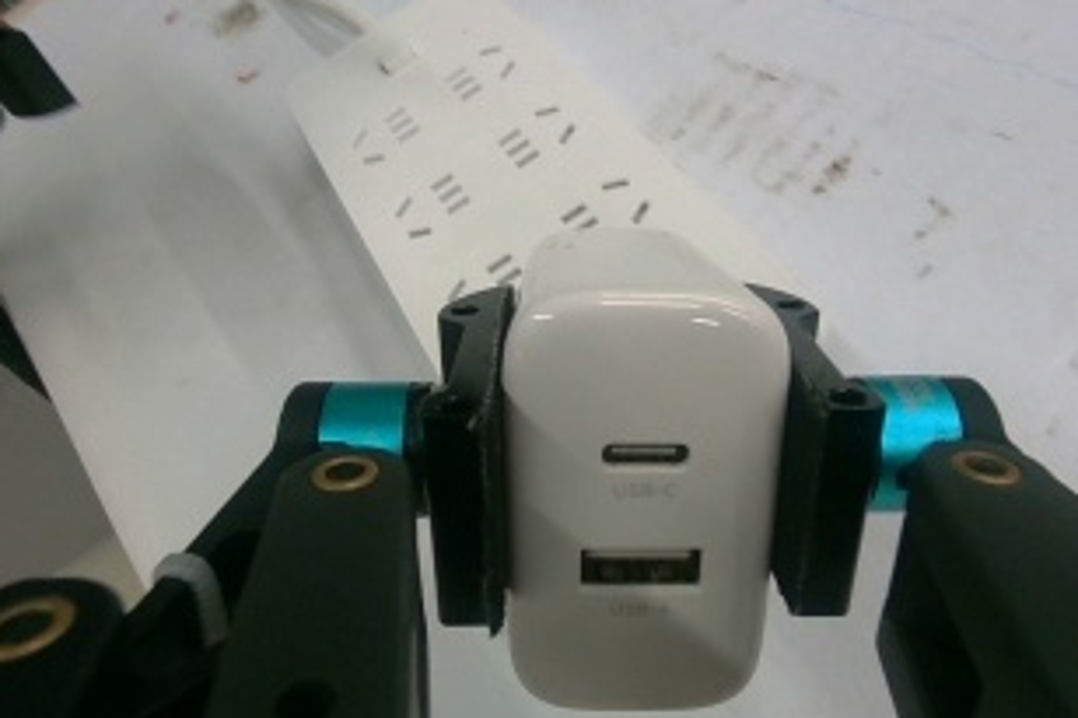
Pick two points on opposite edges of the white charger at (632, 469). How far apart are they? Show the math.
Actual size ≈ 3.3 cm
Opposite edges: (509, 469), (775, 469)
Size in pixels = 775 − 509 = 266 px
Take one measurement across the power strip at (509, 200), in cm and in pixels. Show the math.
Actual size ≈ 8.5 cm
Opposite edges: (388, 279), (629, 123)
Size in pixels = √((629 − 388)² + (279 − 123)²) = 287 px
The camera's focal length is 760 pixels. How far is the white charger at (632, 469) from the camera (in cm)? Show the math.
Depth = focal length × actual size ÷ size in pixels = 760 × 3.3 ÷ 266 = 9.4 cm
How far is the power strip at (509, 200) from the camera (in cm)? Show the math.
Depth = focal length × actual size ÷ size in pixels = 760 × 8.5 ÷ 287 = 22.5 cm
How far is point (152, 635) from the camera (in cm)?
6.5
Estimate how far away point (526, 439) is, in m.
0.09
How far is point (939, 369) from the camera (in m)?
0.19
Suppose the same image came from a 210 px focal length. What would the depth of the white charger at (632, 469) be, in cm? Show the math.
Depth = focal length × actual size ÷ size in pixels = 210 × 3.3 ÷ 266 = 2.6 cm
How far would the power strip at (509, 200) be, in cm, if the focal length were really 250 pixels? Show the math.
Depth = focal length × actual size ÷ size in pixels = 250 × 8.5 ÷ 287 = 7.4 cm
